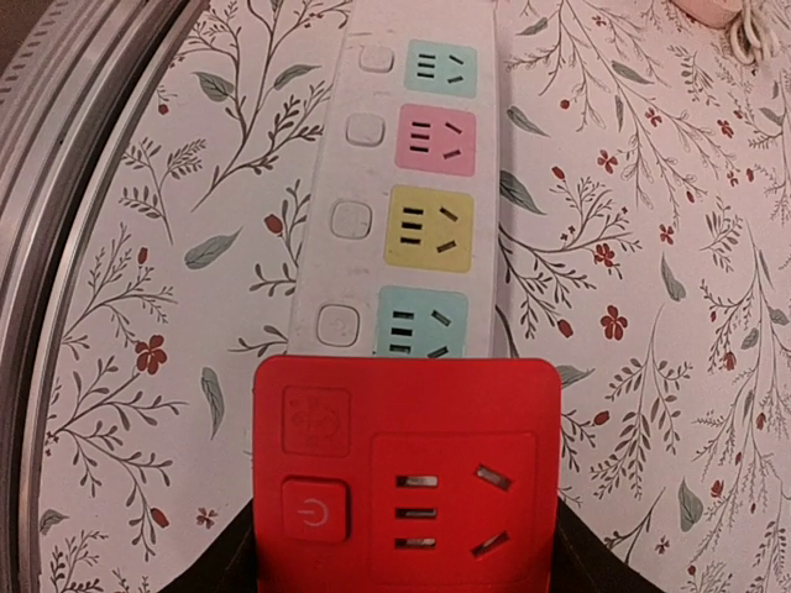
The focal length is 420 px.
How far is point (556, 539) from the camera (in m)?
0.07
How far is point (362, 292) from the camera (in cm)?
15.8
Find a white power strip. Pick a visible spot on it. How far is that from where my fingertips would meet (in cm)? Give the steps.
Where the fingertips would meet: pixel (402, 511), depth ≈ 9.3 cm
White power strip: pixel (397, 281), depth ≈ 16.0 cm
Forward = object depth − fingertip depth = 16.0 − 9.3 = 6.7 cm
Right of the fingertips ≈ -0.1 cm
Down from the fingertips ≈ -5.8 cm
Straight-line distance = √(forward² + right² + down²) = √(6.7² + (-0.1)² + (-5.8)²) = 8.9 cm
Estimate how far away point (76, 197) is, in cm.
18.6
